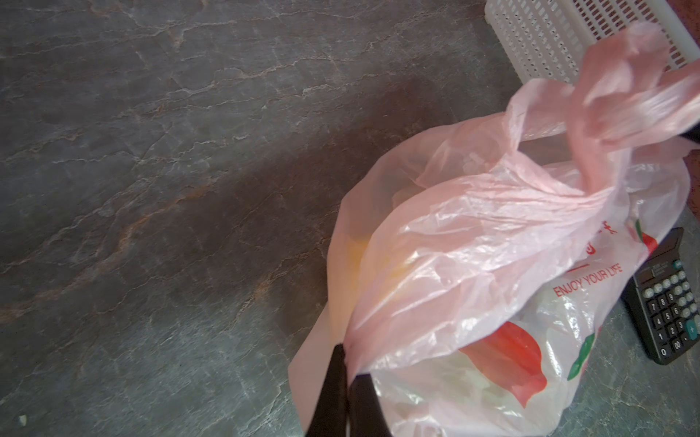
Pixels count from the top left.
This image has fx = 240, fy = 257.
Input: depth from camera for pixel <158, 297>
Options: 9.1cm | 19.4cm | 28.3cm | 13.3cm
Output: 19.4cm
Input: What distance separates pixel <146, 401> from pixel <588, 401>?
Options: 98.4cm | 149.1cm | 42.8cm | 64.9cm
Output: 42.8cm
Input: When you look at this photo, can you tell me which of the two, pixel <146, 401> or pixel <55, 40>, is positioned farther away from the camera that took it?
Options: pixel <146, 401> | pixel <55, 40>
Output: pixel <55, 40>
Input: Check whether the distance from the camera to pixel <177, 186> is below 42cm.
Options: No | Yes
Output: Yes
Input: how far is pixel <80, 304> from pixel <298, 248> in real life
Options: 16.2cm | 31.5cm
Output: 16.2cm
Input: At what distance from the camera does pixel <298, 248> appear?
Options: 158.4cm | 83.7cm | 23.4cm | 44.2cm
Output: 23.4cm
